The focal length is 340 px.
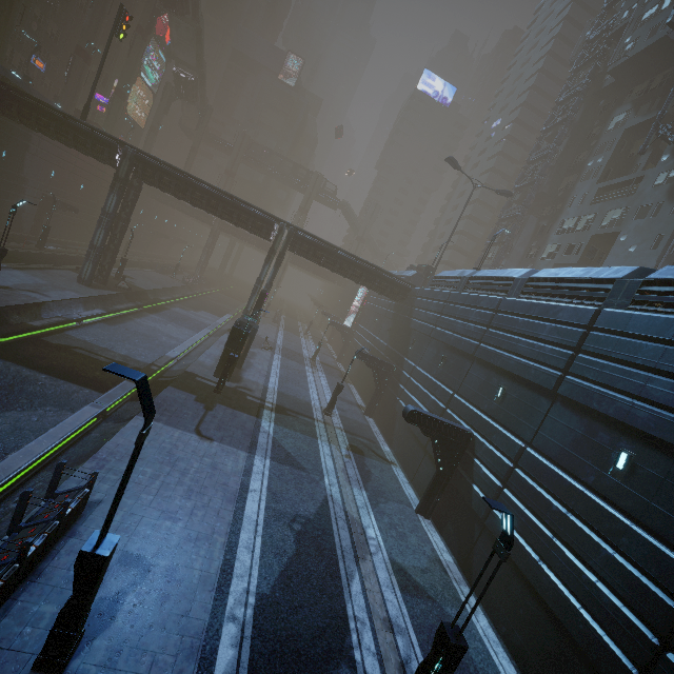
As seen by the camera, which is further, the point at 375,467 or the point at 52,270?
the point at 52,270

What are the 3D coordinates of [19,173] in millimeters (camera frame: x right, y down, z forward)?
(-32182, -16598, 34156)

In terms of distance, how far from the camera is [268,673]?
748 centimetres

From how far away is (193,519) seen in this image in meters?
10.6

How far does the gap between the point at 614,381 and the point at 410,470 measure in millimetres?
12428

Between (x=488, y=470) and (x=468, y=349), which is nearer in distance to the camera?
(x=488, y=470)

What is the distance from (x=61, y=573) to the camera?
24.8 feet

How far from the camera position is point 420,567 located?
518 inches

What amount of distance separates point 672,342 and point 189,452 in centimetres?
1702

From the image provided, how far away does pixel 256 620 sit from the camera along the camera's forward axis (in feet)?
27.8

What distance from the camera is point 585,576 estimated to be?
971 cm

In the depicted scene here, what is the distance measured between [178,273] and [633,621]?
6443cm

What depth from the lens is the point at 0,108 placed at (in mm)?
25578

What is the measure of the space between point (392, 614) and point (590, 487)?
7525mm

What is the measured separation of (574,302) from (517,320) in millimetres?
2561

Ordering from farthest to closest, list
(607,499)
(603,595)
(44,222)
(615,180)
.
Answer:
(44,222), (615,180), (607,499), (603,595)

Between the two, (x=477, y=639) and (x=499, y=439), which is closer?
(x=477, y=639)

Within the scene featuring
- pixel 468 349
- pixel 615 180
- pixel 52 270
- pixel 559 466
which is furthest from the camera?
pixel 615 180

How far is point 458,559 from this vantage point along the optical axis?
47.3ft

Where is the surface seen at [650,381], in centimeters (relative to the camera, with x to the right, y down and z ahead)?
(945, 135, 1016)

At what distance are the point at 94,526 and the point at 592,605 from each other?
1369 cm

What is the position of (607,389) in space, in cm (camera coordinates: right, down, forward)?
(921, 178, 1148)

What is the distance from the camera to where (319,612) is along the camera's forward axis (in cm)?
943
